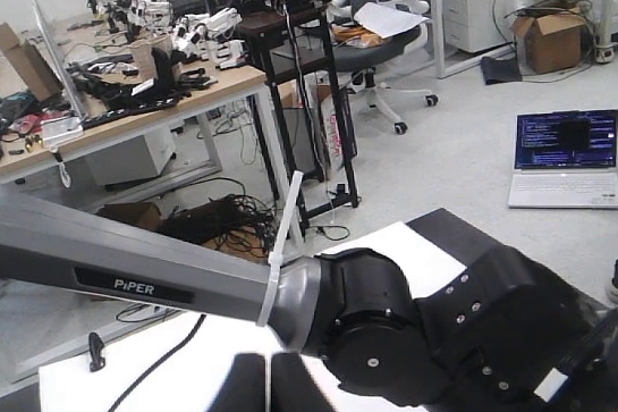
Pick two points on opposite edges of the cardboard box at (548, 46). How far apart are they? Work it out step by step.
Physical size ~ 29.8 cm
Endpoints: (547, 14), (550, 72)
Size in pixels = sqrt((550 - 547)**2 + (72 - 14)**2) = 58 px
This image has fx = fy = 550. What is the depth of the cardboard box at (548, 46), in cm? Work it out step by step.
Distance = focal length * physical size / size in pixels = 550 * 29.8 / 58 = 282.6 cm
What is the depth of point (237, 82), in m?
1.813
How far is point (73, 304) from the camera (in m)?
2.315
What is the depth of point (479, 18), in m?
3.410
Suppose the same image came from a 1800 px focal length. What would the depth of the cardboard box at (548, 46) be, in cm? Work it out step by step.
Distance = focal length * physical size / size in pixels = 1800 * 29.8 / 58 = 924.8 cm
